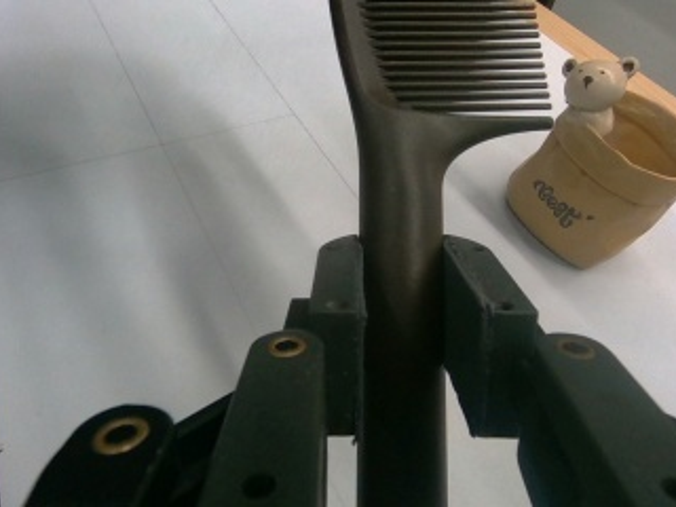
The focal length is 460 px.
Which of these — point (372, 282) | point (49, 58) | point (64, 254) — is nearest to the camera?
point (372, 282)

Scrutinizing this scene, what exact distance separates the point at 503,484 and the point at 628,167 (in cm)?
15.8

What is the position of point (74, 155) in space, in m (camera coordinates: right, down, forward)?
(-0.156, -0.058, 0.279)

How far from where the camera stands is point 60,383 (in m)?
0.20

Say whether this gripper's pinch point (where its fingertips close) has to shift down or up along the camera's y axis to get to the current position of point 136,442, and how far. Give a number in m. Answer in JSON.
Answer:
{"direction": "down", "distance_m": 0.017}

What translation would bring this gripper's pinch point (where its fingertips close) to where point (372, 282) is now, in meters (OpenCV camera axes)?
(-0.008, -0.001, -0.029)

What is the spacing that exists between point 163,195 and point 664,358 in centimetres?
29.3

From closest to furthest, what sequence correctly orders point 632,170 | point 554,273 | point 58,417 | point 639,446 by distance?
point 639,446
point 58,417
point 632,170
point 554,273

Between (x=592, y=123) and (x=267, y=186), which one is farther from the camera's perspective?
(x=267, y=186)

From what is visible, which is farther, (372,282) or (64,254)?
(64,254)

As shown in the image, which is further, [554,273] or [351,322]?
[554,273]

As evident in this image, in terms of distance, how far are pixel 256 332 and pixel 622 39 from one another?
1.77m

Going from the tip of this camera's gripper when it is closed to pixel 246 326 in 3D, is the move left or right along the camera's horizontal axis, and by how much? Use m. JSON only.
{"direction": "left", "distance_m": 0.058}

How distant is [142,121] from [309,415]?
0.977 ft

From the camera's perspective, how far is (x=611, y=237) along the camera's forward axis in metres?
0.24

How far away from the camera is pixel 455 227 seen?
0.28 m

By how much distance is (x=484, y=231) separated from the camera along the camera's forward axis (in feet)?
0.92

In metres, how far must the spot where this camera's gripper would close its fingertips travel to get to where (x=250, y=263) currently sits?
0.15

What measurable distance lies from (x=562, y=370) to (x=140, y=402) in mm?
184

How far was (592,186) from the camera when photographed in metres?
0.23

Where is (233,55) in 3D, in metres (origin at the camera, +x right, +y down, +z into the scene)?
(-0.081, -0.154, 0.360)

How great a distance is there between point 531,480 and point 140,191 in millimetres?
257

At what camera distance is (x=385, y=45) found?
0.293ft

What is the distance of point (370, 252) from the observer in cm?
8.4

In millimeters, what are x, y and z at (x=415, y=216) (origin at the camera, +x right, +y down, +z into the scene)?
(14, -7, 83)

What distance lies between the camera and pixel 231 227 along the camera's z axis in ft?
0.85

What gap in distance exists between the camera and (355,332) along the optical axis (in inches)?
2.67
